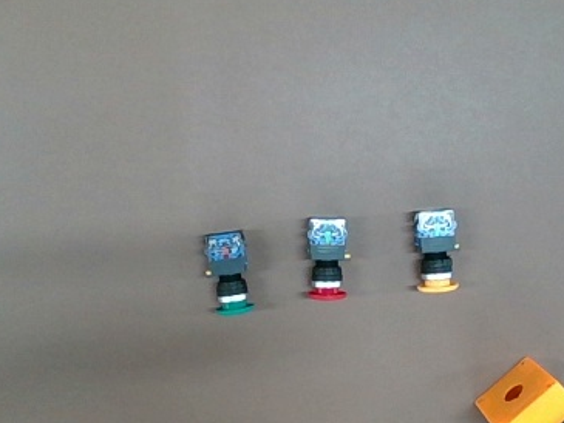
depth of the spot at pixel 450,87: 22.0 in
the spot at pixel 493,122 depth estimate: 22.0 in
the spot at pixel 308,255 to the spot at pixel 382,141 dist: 5.0 in
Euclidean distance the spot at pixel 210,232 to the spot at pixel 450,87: 10.3 in
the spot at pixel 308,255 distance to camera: 22.7 in
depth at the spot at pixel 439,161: 22.2 in
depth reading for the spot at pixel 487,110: 22.0 in
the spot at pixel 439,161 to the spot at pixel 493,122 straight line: 2.4 in
